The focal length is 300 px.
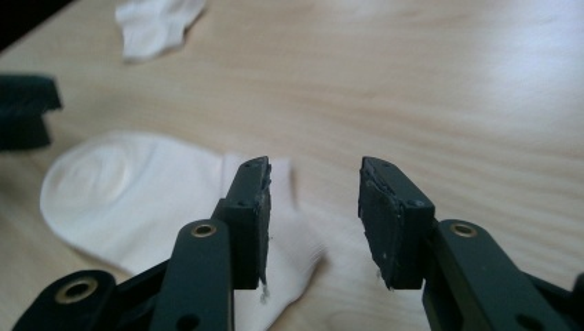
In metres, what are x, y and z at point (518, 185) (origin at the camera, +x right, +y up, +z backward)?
(0.100, -0.009, -0.131)

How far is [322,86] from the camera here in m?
0.201

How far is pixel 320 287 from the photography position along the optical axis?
133 mm

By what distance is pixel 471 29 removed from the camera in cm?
19.7

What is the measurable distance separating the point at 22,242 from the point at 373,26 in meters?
0.276

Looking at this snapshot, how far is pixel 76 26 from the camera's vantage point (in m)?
0.355

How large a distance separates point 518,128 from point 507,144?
0.012 meters

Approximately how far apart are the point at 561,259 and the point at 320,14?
22.5cm

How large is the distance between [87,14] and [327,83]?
1.146 feet

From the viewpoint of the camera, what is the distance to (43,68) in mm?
315

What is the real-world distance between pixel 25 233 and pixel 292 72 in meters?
0.204

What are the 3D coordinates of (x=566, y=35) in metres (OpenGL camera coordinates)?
(0.162, 0.076, -0.176)

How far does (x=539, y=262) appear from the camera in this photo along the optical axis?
11.4 cm

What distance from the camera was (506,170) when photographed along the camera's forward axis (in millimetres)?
137

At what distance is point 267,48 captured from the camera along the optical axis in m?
0.239

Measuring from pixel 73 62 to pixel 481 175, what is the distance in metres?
0.373

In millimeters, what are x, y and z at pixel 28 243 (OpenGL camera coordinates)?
(-162, -48, -183)

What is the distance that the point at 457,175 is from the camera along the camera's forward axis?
0.466 feet

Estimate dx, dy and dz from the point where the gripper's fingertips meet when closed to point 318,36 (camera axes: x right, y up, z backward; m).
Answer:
(0.012, 0.106, -0.120)
